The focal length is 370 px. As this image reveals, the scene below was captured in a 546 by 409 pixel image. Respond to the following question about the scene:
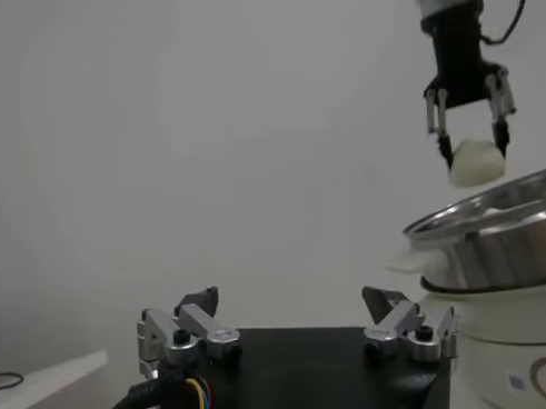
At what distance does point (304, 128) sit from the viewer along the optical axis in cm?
71.0

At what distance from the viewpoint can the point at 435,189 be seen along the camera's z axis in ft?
2.314

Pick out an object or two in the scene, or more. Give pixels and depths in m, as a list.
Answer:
- bun (472, 163): 0.438 m

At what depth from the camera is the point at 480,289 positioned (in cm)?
35.7

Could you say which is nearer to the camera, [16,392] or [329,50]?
[16,392]

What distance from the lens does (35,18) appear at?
72.0cm

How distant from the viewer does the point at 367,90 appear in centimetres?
70.2

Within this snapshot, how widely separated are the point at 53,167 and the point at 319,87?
55.5 cm

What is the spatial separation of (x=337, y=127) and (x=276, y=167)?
0.141 meters

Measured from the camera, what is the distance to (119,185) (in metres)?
0.730

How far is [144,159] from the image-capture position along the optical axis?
0.727m

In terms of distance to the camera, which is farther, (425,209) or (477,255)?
(425,209)

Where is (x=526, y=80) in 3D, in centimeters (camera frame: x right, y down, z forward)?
(48.0, -23.5, 68.8)

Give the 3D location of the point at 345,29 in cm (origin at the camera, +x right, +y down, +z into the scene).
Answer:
(13.8, -33.5, 69.9)

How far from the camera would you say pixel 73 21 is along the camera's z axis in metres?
0.717

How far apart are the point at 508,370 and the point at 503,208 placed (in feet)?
0.855

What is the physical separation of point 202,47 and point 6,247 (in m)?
0.573

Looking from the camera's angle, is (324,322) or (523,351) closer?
(523,351)
